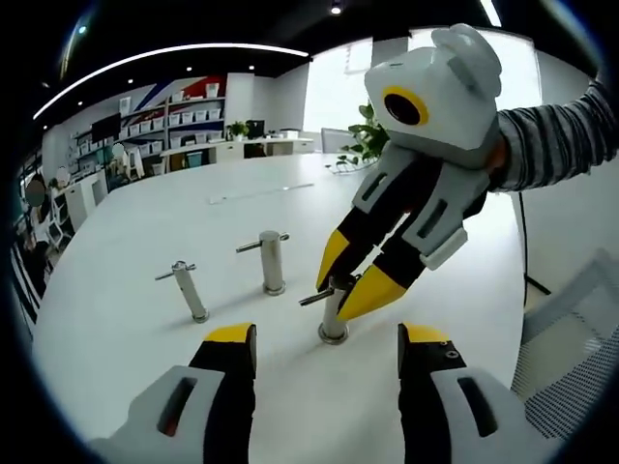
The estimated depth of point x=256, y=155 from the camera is 347.9 cm.
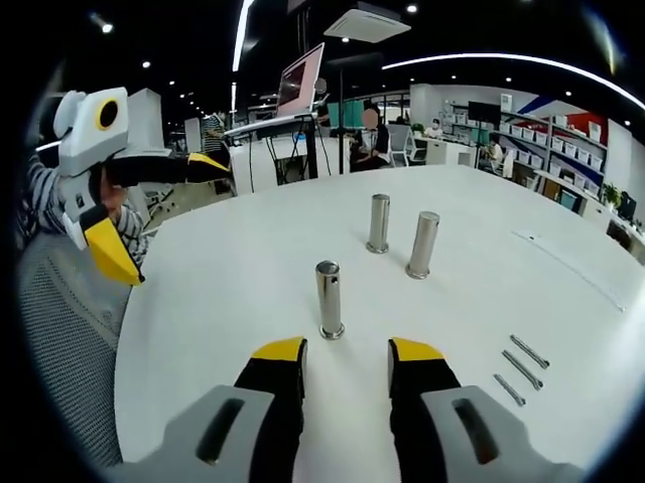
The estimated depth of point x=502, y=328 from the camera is 13.3 cm.
